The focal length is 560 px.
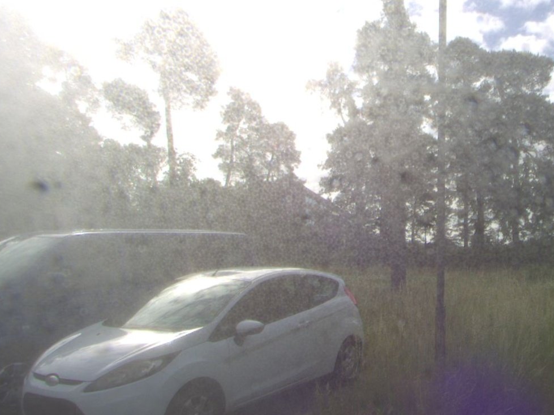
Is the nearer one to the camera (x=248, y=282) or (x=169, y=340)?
(x=169, y=340)

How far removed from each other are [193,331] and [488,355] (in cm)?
271

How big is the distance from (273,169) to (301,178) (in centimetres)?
345

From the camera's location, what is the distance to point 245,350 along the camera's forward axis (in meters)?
5.25

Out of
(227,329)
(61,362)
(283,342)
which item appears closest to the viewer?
(61,362)

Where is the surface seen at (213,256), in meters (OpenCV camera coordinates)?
(-0.92, 0.71, 8.56)

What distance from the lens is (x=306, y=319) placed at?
606cm

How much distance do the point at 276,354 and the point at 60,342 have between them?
1.94m

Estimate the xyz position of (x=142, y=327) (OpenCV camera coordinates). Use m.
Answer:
(-1.21, 1.07, 5.34)

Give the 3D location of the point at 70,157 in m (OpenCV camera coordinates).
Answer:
(-23.19, -5.28, 70.56)

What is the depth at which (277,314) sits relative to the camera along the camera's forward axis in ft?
20.7

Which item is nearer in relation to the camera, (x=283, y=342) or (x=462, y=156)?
(x=283, y=342)

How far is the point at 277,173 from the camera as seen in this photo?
65.4 m

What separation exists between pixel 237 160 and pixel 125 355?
223ft

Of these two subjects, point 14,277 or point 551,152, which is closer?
point 14,277

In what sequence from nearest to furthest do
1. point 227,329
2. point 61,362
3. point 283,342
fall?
point 61,362 < point 227,329 < point 283,342

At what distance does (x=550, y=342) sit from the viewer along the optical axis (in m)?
5.60

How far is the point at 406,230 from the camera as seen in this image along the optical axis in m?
17.6

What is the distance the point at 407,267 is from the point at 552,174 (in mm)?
32215

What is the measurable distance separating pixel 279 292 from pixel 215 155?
214ft

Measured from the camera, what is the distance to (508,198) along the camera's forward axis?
52.1 meters

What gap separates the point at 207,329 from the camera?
510 cm

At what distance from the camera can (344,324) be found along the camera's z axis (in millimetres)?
6616
